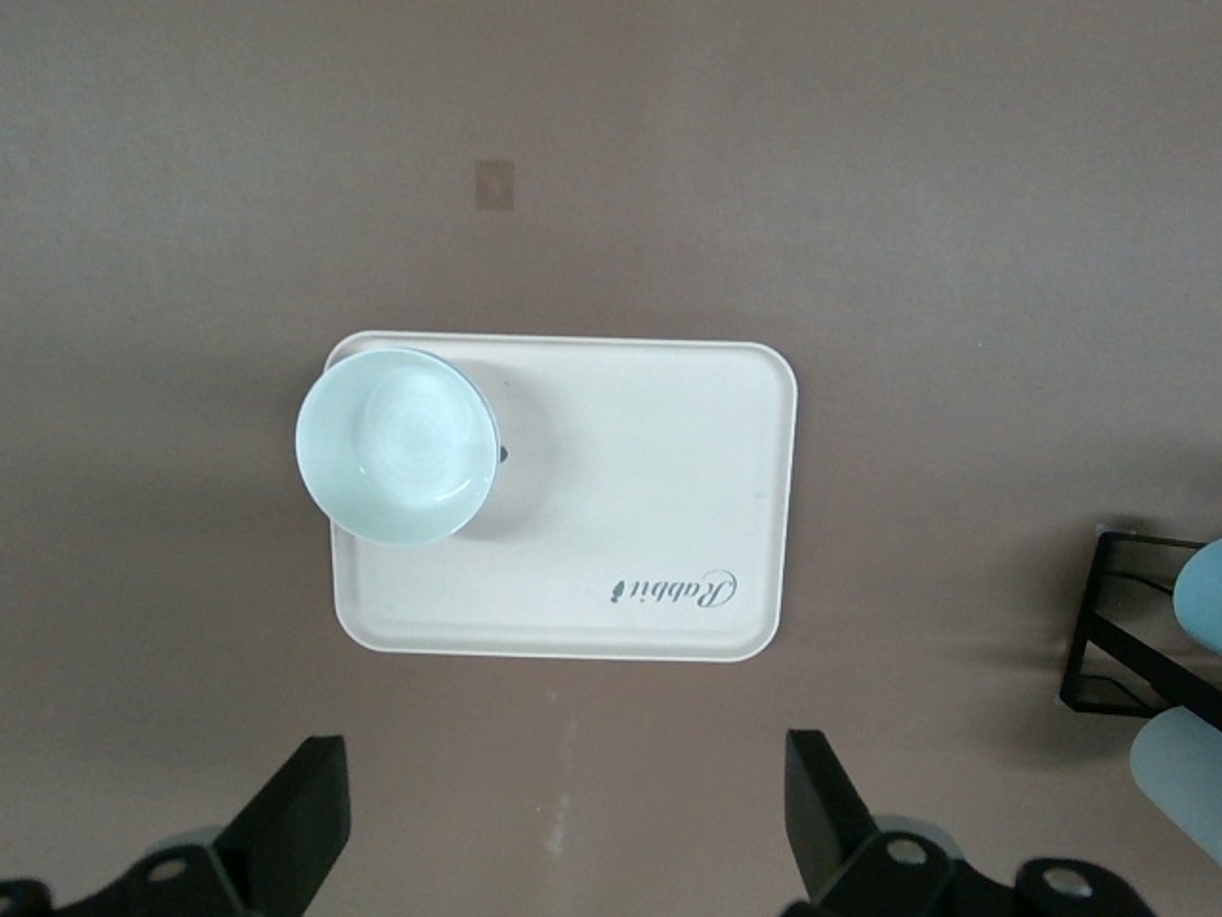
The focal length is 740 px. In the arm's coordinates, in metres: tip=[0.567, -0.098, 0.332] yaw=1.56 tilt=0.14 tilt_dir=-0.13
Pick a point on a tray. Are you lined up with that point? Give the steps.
Tray: pixel (625, 539)
Spot straight below the gripper: (609, 447)
Gap right in the picture ≈ 0.010 m
Gap up in the picture ≈ -0.064 m
Picture right, in the arm's axes = (cos(yaw), sin(yaw)) = (cos(1.56), sin(1.56)) = (0.011, 1.000)
Picture up, in the arm's axes = (-sin(yaw), cos(yaw)) = (-1.000, 0.011)
Move = gap right · picture right + gap up · picture up = 0.010 · (0.011, 1.000) + (-0.064) · (-1.000, 0.011) = (0.064, 0.009) m
Goal = tip + move = (0.567, -0.098) + (0.064, 0.009) = (0.631, -0.089) m
Length of the move = √(0.064² + 0.009²) = 0.065 m
Lined up (within 0.02 m)? 0.065 ≥ 0.02, so no
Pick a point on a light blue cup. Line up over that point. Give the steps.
Light blue cup: pixel (396, 430)
Spot straight below the gripper: (609, 447)
Gap right in the picture ≈ -0.134 m
Gap up in the picture ≈ 0.018 m
Picture right, in the arm's axes = (cos(yaw), sin(yaw)) = (cos(1.56), sin(1.56)) = (0.011, 1.000)
Picture up, in the arm's axes = (-sin(yaw), cos(yaw)) = (-1.000, 0.011)
Move = gap right · picture right + gap up · picture up = -0.134 · (0.011, 1.000) + 0.018 · (-1.000, 0.011) = (-0.019, -0.134) m
Goal = tip + move = (0.567, -0.098) + (-0.019, -0.134) = (0.548, -0.232) m
Length of the move = √((-0.019)² + (-0.134)²) = 0.135 m
Lined up before moving (within 0.02 m)? 0.135 ≥ 0.02, so no
